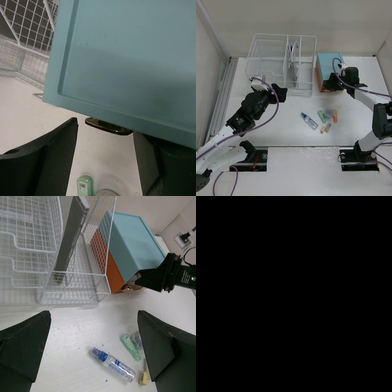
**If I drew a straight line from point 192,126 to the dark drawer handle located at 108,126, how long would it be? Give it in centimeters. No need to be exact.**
6 cm

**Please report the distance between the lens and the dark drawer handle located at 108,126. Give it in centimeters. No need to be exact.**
12 cm

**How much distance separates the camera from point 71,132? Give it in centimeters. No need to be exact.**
13 cm

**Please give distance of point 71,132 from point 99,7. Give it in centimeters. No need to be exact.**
9 cm

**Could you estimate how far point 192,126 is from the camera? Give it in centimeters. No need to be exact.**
7 cm

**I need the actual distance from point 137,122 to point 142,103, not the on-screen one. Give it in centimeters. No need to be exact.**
1 cm

